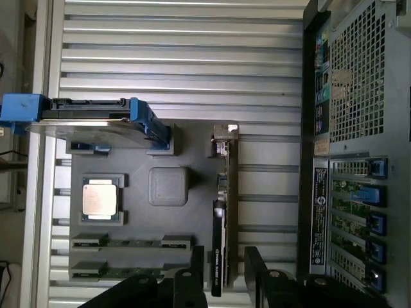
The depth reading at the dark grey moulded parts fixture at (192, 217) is 0.32 meters.
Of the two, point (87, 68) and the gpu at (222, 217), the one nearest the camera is the gpu at (222, 217).
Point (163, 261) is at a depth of 0.32 meters.
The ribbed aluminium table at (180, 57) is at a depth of 0.34 meters.
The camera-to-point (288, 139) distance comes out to 0.33 meters.
